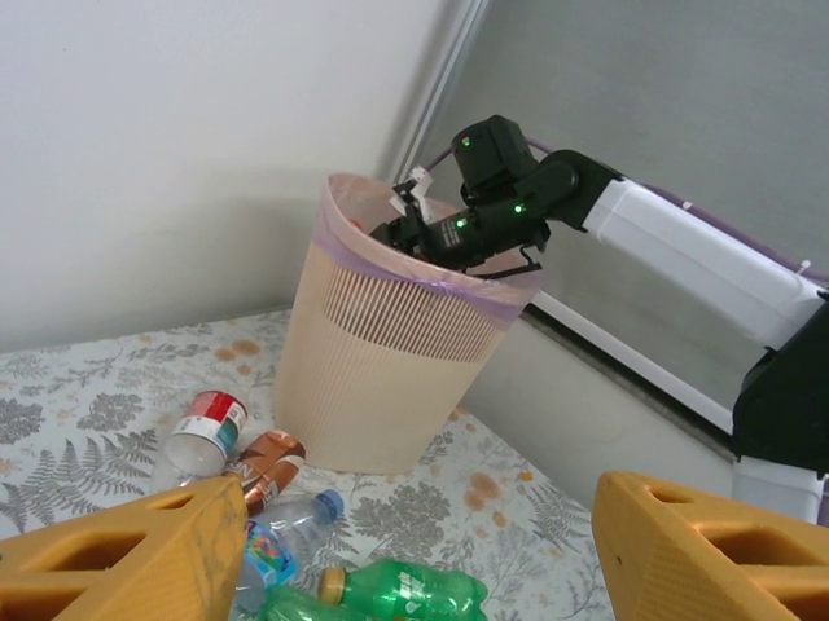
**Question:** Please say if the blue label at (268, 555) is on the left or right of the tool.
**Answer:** Left.

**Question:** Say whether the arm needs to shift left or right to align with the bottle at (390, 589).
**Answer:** Left.

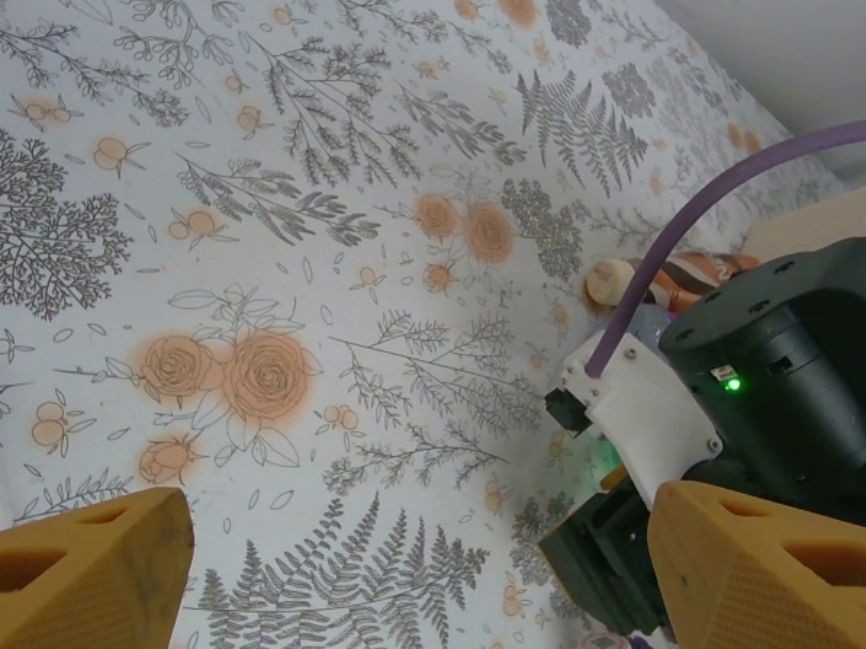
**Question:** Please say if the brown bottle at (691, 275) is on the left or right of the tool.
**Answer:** Right.

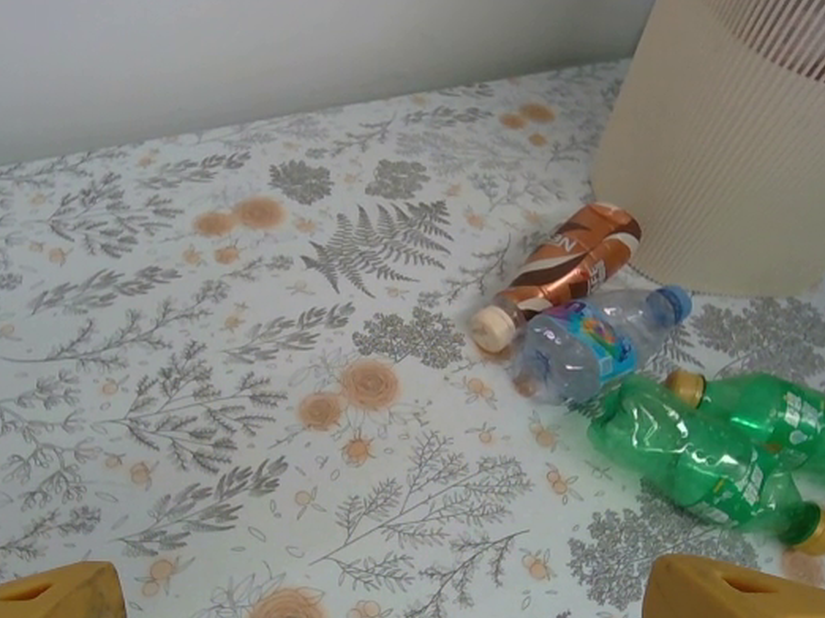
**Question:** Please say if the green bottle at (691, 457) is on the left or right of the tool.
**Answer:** Right.

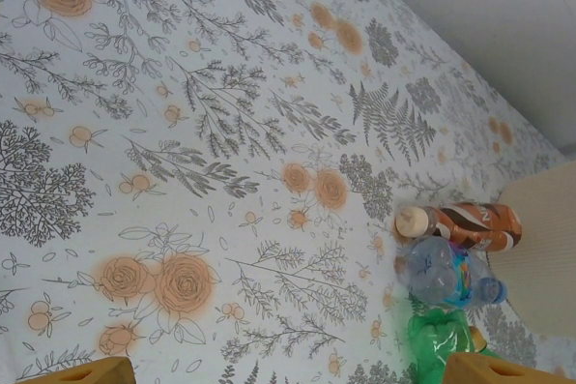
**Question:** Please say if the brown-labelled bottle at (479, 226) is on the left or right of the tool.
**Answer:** Right.

